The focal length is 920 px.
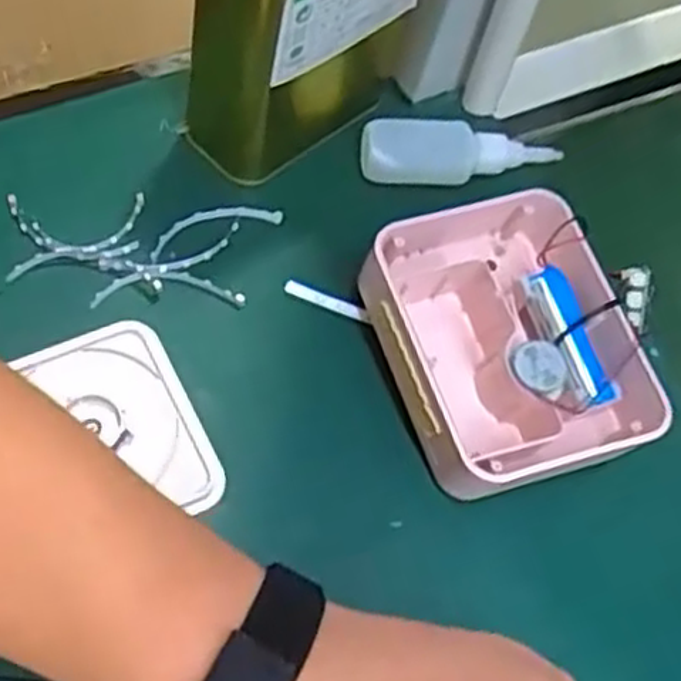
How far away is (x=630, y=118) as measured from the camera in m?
0.65

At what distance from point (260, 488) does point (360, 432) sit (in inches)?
2.19

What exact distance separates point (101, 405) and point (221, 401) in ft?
0.30

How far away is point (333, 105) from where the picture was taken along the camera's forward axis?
534 mm

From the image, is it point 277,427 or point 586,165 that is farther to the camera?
point 586,165

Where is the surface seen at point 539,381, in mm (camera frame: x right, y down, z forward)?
(84, 18, 432)

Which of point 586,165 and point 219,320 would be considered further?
point 586,165

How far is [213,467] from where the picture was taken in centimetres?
38.0

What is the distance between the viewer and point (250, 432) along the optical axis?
464 millimetres

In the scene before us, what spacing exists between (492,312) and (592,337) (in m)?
0.05

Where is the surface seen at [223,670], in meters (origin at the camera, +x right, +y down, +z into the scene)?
(-0.035, 0.096, 0.267)

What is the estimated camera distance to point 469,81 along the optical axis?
21.07 inches

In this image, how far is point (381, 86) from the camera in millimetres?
541

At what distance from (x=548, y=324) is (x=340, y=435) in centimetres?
11.0

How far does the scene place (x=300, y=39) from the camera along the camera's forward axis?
430mm

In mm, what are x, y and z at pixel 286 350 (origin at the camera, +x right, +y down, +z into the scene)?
(-29, 5, 472)

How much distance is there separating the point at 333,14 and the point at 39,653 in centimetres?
30.7

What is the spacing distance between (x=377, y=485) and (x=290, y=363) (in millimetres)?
74

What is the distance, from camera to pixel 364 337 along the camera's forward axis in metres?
0.47

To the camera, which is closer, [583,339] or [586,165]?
[583,339]

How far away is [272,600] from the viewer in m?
0.29
